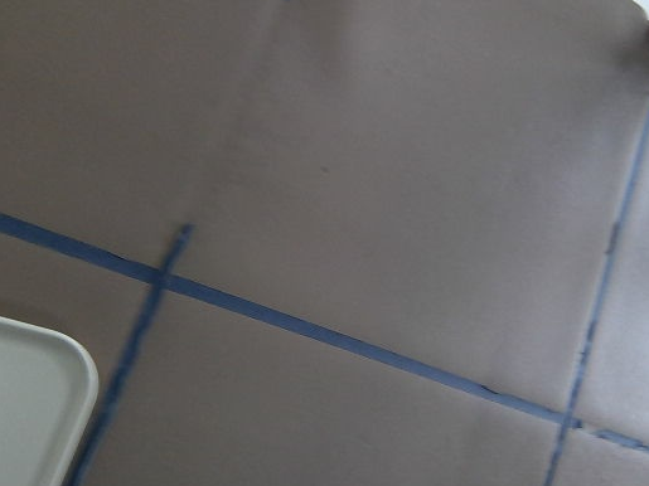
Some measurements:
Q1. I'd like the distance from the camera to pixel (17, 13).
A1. About 322 mm

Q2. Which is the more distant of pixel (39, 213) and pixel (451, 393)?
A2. Pixel (451, 393)

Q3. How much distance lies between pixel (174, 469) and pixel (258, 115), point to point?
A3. About 234 mm

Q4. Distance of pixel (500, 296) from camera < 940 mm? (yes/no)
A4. Yes

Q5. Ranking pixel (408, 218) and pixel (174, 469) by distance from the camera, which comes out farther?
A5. Pixel (408, 218)

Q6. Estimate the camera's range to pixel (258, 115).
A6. About 391 mm

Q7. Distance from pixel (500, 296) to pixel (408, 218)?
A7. About 117 mm

